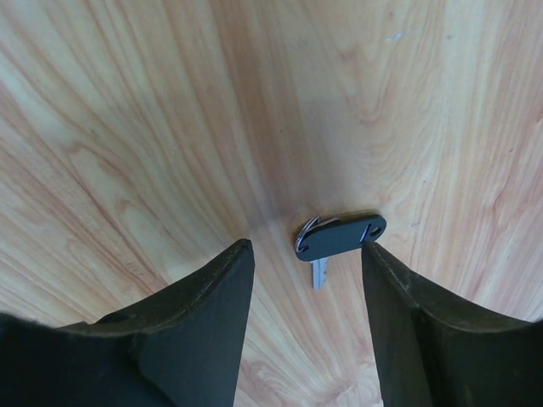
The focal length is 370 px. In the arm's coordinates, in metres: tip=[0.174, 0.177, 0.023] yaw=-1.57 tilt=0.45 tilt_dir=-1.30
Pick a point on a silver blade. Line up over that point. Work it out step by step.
Silver blade: pixel (320, 262)
Spot straight below the gripper: (284, 227)
Offset right in the image ≈ 0.016 m
Offset up in the image ≈ -0.032 m
Image right, in the arm's axes = (cos(yaw), sin(yaw)) = (cos(-1.57), sin(-1.57)) = (0.001, -1.000)
Image up, in the arm's axes = (-sin(yaw), cos(yaw)) = (1.000, 0.001)
Move = offset right × image right + offset up × image up = 0.016 × (0.001, -1.000) + (-0.032) × (1.000, 0.001) = (-0.032, -0.016) m
Target = tip + move = (0.174, 0.177) + (-0.032, -0.016) = (0.142, 0.161) m
Length of the move = √((-0.032)² + (-0.016)²) = 0.036 m
Already lined up (within 0.02 m)? 0.036 ≥ 0.02, so no
